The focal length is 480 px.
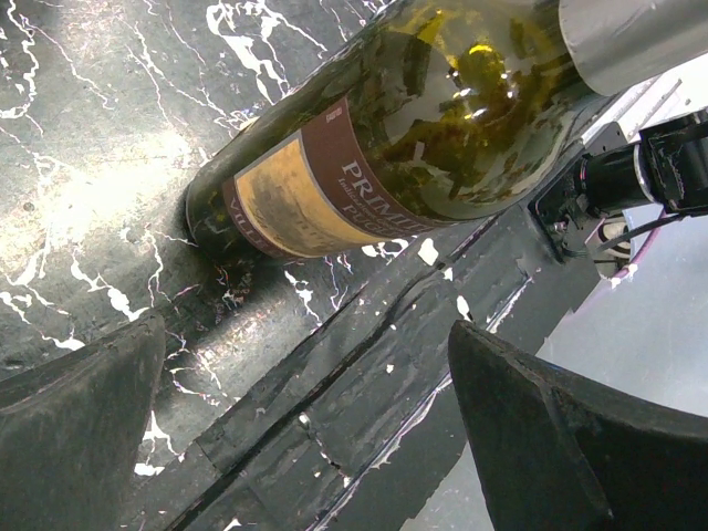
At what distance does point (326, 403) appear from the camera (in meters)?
0.324

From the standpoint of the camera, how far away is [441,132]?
12.6cm

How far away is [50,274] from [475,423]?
0.223m

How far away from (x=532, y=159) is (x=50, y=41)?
0.265 meters

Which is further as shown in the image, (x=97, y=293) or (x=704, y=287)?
(x=704, y=287)

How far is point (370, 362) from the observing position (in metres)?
0.349

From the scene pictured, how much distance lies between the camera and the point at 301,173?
16.5 centimetres

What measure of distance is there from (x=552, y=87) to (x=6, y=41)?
10.78 inches

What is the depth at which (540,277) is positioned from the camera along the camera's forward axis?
466 millimetres

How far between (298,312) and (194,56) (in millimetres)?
178

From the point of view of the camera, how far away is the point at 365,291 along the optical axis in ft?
1.163

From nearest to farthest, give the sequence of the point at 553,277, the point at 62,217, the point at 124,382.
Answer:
the point at 124,382 < the point at 62,217 < the point at 553,277

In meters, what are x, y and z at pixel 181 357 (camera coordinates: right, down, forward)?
(-0.101, 0.054, 0.271)

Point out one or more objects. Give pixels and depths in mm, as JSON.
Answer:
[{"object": "wine bottle", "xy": [383, 144], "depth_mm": 135}, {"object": "black marble table", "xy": [17, 221], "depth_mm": 232}]

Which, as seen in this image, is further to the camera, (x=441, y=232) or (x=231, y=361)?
(x=441, y=232)

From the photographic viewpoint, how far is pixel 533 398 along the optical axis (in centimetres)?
9.6

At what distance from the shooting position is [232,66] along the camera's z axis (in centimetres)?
31.3

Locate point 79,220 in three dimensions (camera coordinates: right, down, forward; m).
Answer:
(-0.150, -0.025, 0.248)
